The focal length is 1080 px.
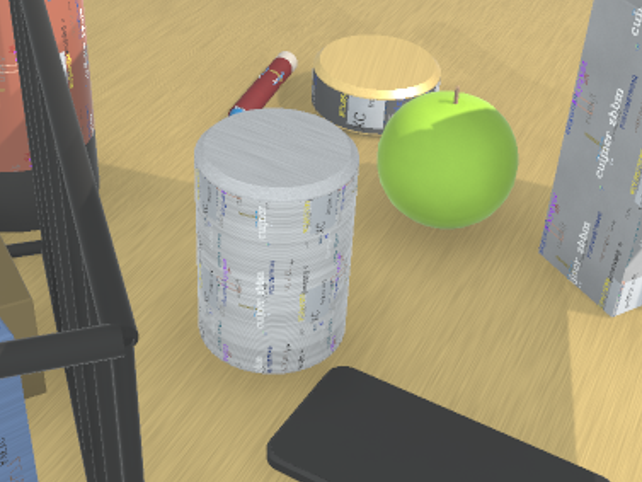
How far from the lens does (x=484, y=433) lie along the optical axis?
48.9 centimetres

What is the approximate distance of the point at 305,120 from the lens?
1.652 feet

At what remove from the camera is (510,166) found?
594 mm

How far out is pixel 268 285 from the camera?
486 mm

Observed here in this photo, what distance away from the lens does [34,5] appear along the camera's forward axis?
35.2 cm

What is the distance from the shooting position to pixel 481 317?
566mm

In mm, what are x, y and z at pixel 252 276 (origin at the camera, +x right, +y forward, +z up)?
(-30, 484, -16)

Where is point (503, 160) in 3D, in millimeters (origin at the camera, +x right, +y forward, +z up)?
(100, 588, 44)

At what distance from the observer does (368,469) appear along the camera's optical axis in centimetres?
46.9

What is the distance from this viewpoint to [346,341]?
0.546 metres

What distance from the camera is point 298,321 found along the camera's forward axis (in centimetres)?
50.2
